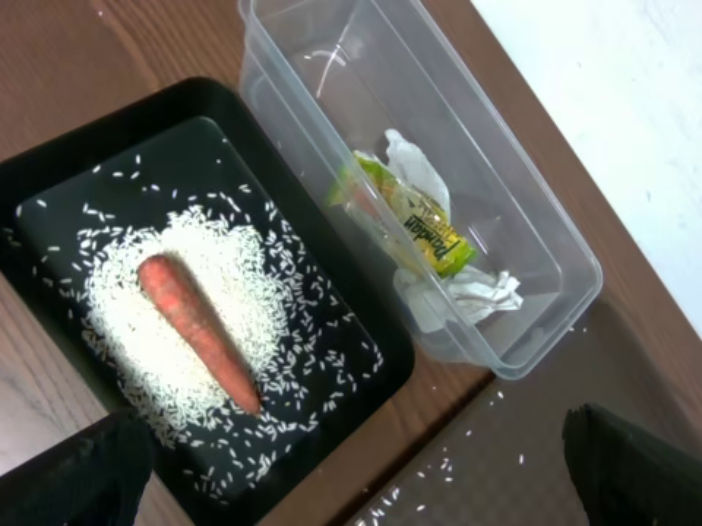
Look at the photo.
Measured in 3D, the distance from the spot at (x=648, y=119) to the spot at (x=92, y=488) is 52.4 centimeters.
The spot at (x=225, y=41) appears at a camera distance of 40.0 centimeters.
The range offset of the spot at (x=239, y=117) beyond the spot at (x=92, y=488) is 28.6 centimeters.
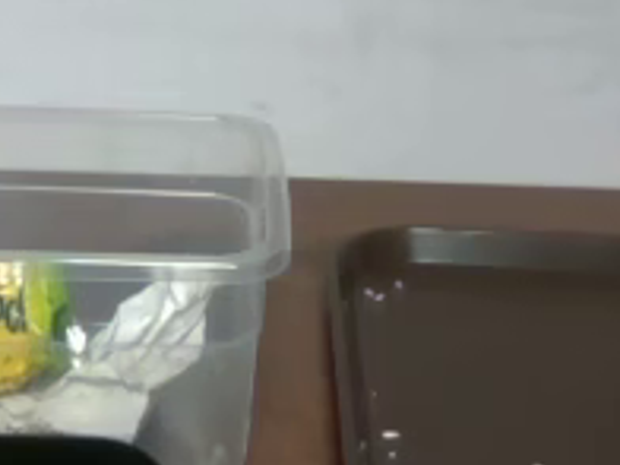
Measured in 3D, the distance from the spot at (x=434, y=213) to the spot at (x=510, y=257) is 7.1 centimeters.
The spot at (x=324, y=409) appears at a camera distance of 41.2 centimeters.
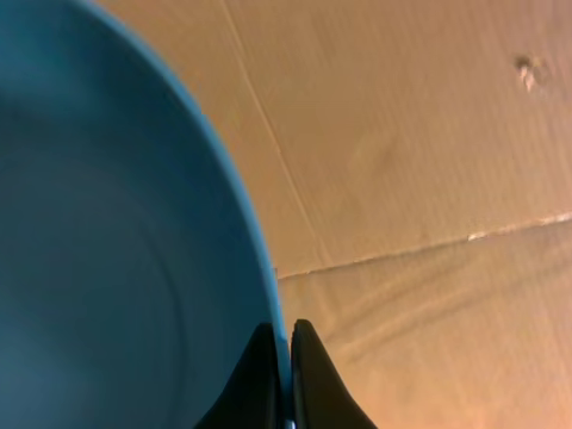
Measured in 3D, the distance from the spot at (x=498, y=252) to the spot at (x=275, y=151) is 20.2 centimeters.
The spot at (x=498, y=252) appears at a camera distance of 31.5 centimeters.
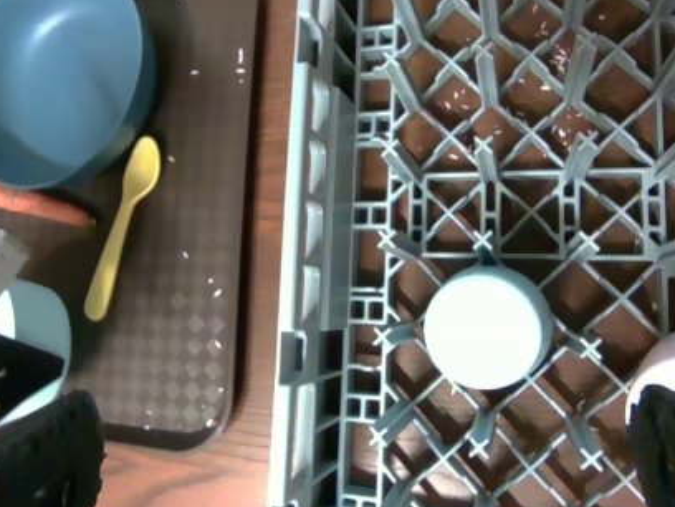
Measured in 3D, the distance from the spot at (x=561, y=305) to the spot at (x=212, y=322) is 25.9 centimeters.
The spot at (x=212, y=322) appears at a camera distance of 42.9 centimeters.
